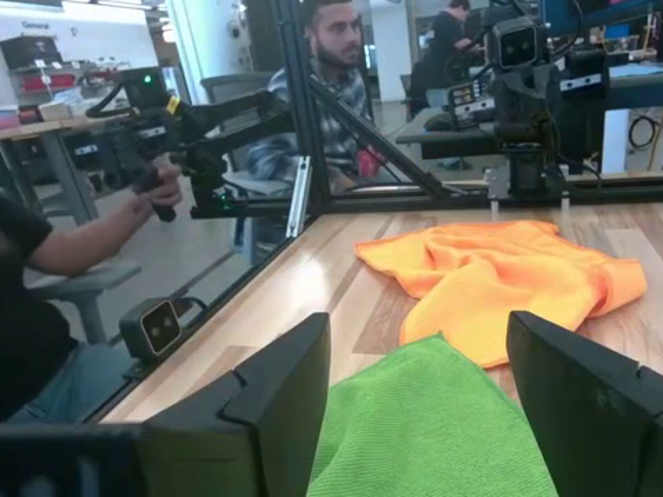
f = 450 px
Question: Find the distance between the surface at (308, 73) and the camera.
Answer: ~0.736 m

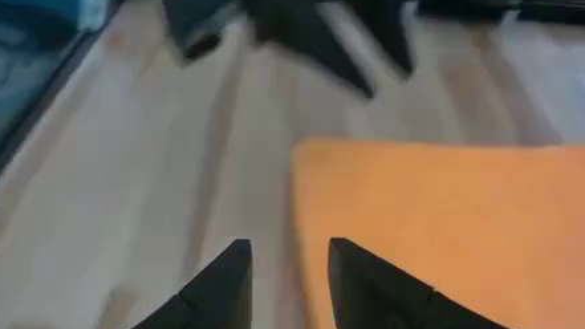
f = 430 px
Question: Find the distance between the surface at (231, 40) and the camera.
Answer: ~0.424 m

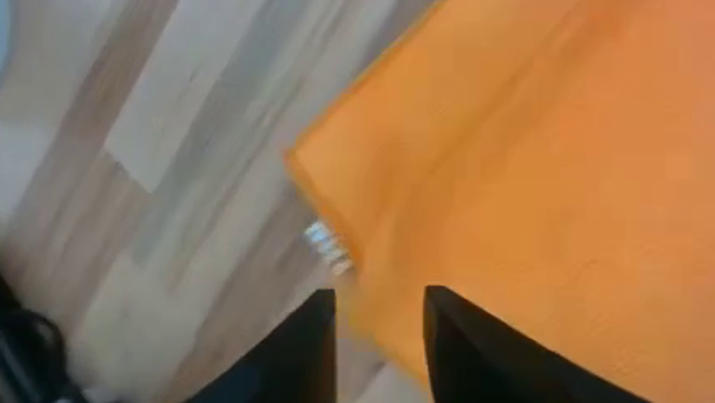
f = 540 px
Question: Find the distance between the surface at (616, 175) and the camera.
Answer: ~0.157 m

